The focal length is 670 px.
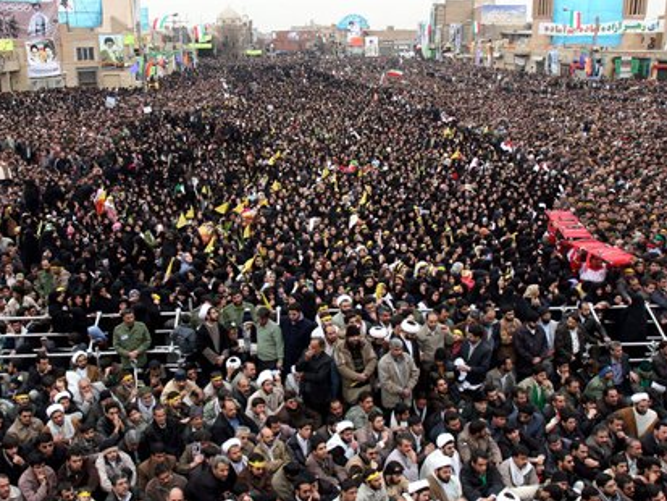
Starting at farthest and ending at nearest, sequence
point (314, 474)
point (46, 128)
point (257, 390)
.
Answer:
point (46, 128), point (257, 390), point (314, 474)

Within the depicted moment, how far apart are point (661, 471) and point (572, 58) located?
52.5 m

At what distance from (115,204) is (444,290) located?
32.4 ft

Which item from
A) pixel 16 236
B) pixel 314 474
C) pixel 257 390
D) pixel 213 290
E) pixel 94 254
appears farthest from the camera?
pixel 16 236

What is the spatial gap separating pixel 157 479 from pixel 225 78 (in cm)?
5936

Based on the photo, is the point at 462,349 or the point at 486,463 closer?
the point at 486,463

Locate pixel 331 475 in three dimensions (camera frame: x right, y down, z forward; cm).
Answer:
(-1, 182, 538)

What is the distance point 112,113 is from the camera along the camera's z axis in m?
31.4

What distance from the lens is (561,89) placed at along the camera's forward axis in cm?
4006

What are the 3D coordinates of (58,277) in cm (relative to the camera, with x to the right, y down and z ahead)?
(-393, 38, 958)

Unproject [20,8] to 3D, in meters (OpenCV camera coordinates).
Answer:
(-21.17, -16.29, 45.72)

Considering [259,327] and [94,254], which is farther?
[94,254]

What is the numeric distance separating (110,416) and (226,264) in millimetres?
4552

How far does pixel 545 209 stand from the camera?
15.6m

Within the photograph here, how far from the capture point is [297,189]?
17.4m

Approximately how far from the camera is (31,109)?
31599 mm

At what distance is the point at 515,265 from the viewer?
33.5 feet

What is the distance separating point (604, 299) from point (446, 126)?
843 inches

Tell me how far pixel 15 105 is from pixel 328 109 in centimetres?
1579

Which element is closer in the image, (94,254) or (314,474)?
(314,474)

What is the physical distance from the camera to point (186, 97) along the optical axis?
39.5 m

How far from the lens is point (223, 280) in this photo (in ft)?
30.7

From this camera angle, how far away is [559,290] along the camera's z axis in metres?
8.98
